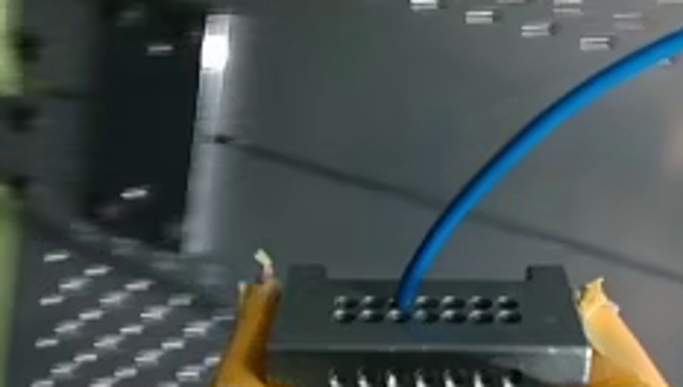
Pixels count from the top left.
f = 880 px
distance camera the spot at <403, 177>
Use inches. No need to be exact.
13 inches

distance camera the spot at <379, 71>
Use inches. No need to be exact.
12 inches

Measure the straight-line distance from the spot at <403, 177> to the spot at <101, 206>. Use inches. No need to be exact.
5 inches

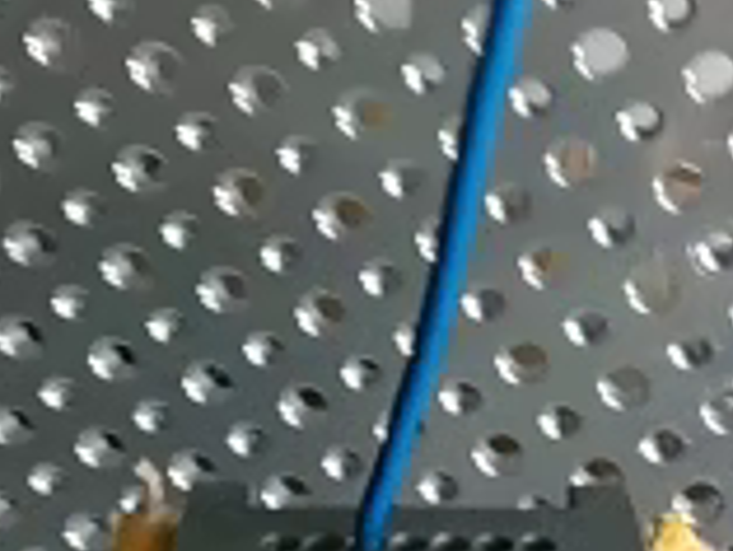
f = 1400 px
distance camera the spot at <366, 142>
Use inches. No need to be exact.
10 inches

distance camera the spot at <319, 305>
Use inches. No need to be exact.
11 inches

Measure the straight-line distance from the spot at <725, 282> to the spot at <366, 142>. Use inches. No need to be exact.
3 inches

